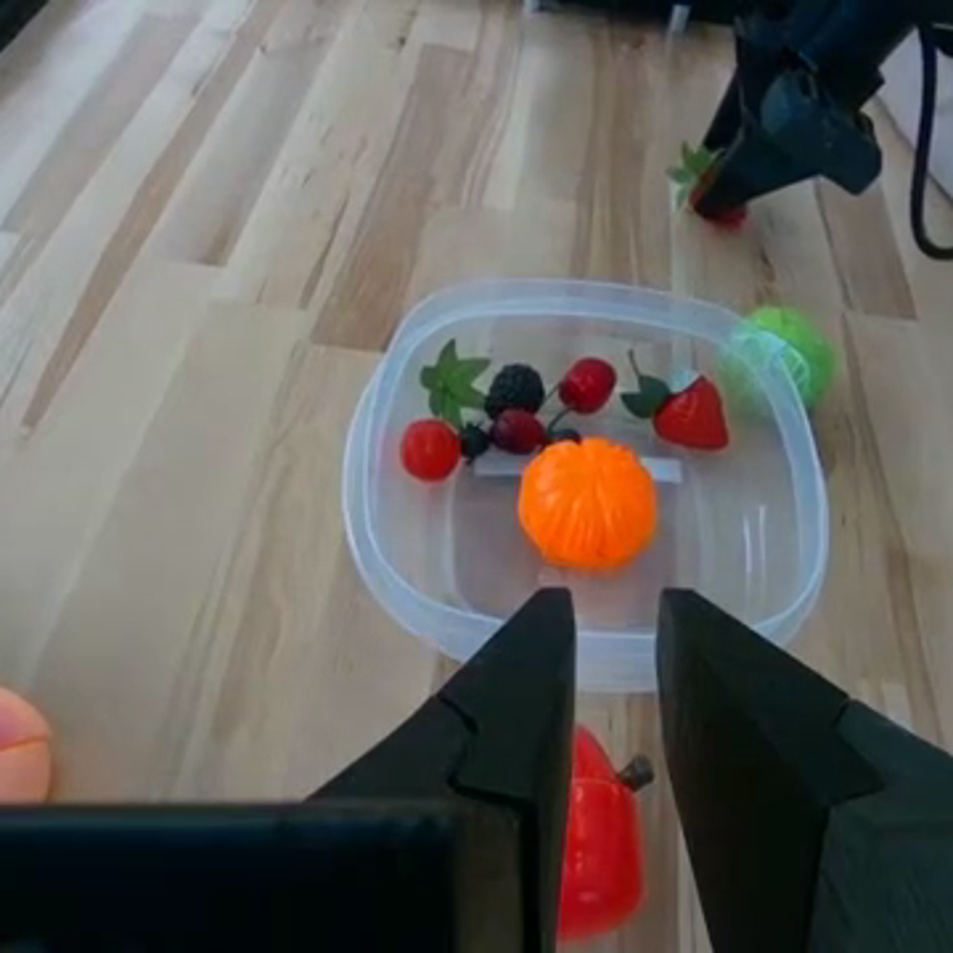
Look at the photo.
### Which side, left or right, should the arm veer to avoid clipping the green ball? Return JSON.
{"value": "left"}

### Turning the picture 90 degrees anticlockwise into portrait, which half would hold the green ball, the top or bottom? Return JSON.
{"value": "top"}

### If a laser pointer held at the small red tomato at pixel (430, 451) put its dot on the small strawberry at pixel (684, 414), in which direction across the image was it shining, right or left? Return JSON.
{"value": "right"}

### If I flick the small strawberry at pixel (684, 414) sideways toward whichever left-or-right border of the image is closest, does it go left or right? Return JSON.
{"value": "right"}

